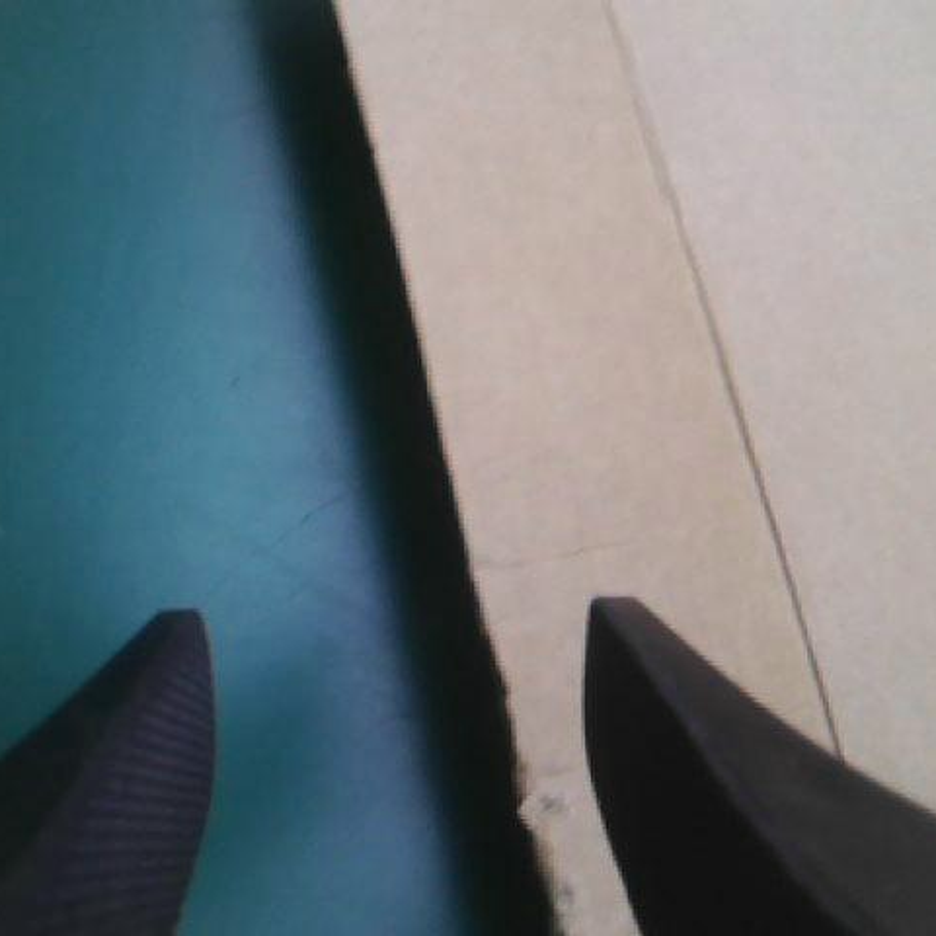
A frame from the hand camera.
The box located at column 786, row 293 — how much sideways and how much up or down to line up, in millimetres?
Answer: 105 mm to the right, then 12 mm up
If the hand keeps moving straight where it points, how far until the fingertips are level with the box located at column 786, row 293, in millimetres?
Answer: 150 mm
